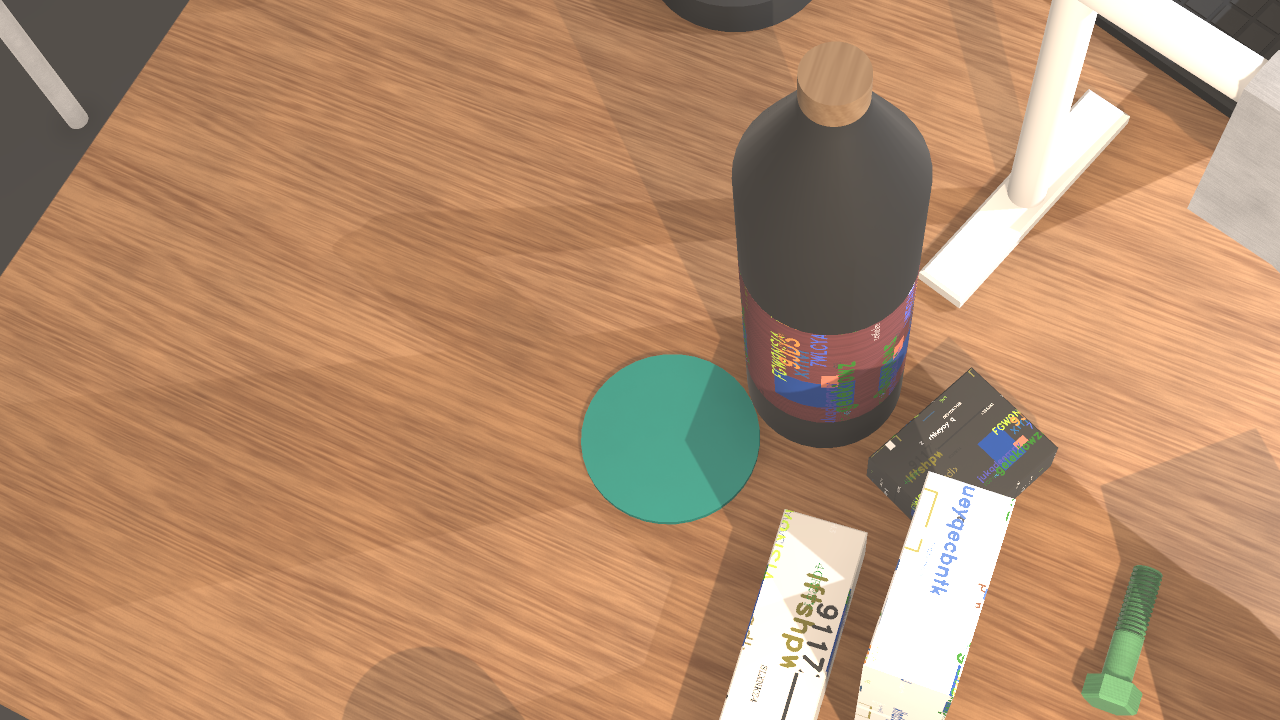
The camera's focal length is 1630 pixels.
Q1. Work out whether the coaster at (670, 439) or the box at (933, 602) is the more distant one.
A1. The coaster

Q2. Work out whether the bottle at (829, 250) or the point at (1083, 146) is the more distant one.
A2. The point at (1083, 146)

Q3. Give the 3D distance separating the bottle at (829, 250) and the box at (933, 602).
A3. 0.157 m

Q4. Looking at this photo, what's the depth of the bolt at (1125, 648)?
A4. 0.836 m

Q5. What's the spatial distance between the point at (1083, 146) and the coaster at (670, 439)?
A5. 0.300 m

